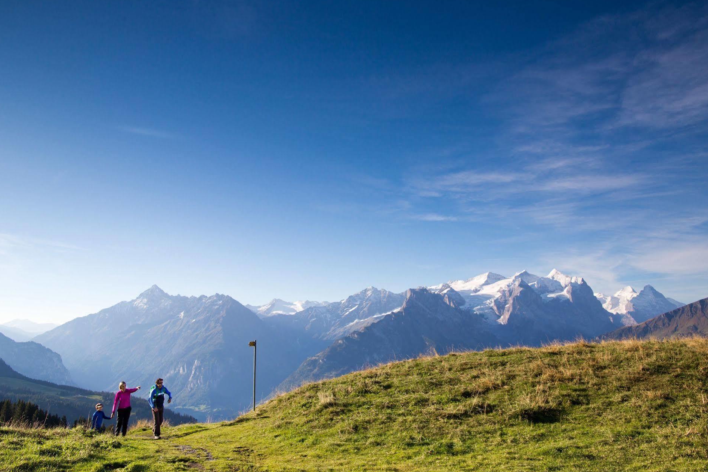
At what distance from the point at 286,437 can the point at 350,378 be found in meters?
9.19

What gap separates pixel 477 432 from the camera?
54.5 ft

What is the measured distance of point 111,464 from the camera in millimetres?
13839

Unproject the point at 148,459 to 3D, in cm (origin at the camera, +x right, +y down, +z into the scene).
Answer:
(-803, 880, 1522)

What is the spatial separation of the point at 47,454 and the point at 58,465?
116 centimetres

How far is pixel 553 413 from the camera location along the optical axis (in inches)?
674

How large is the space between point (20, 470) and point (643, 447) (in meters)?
20.3

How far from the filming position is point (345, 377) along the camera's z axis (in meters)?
30.4

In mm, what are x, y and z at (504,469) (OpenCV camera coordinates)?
(4917, 7641, 12456)

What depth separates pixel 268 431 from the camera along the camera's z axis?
73.5 ft

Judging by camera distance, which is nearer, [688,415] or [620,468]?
[620,468]

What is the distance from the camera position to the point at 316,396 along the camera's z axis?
26.3m

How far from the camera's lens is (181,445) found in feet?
65.0

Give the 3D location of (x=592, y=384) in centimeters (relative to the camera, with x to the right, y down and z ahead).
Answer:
(1194, 749, 1903)

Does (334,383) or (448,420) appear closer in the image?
(448,420)

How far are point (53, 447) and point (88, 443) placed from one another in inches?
53.9

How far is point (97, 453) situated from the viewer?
49.0 feet

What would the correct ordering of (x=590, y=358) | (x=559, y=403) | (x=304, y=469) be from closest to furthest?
1. (x=304, y=469)
2. (x=559, y=403)
3. (x=590, y=358)

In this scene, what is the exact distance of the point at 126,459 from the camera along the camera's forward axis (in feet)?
48.1

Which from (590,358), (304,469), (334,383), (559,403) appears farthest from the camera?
(334,383)

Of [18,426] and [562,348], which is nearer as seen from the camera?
[18,426]

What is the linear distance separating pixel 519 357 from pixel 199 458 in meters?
19.8

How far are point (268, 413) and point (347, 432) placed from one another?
10.5 meters
